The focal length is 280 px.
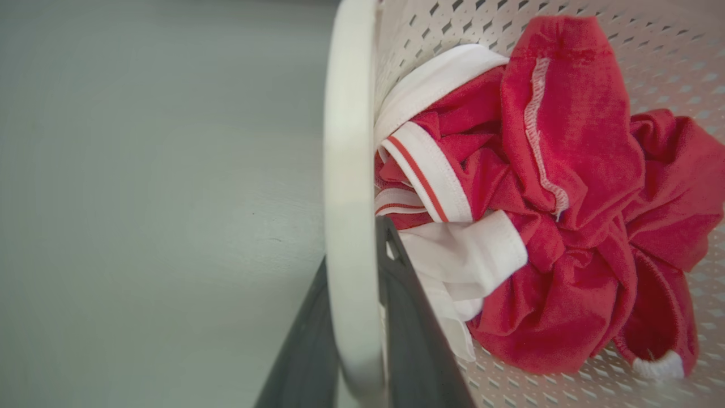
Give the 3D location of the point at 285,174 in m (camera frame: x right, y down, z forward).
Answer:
(-0.067, -0.037, 0.235)

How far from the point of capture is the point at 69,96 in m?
0.220

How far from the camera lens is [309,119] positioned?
23.9 centimetres

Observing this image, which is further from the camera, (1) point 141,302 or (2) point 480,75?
(1) point 141,302

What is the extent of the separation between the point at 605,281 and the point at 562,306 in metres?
0.028

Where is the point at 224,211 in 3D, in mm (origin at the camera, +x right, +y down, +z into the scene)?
(-117, -5, 228)

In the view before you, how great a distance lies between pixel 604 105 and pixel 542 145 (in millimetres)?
32

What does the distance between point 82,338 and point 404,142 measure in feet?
0.957

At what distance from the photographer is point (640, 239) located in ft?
0.543

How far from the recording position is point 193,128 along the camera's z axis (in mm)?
229

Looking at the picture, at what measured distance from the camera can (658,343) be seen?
0.144 metres

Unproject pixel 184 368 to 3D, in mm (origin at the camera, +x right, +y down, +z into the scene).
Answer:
(-146, 122, 216)

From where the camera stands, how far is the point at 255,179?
23.3cm

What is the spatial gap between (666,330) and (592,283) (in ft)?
0.162

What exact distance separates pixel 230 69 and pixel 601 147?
10.81 inches

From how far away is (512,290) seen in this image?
15.7 centimetres

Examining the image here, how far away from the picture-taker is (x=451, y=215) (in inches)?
5.28

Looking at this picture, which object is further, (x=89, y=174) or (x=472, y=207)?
(x=89, y=174)

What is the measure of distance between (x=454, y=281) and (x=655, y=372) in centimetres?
12.2

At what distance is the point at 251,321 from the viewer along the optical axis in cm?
22.4

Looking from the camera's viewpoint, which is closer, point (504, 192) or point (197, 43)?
point (504, 192)
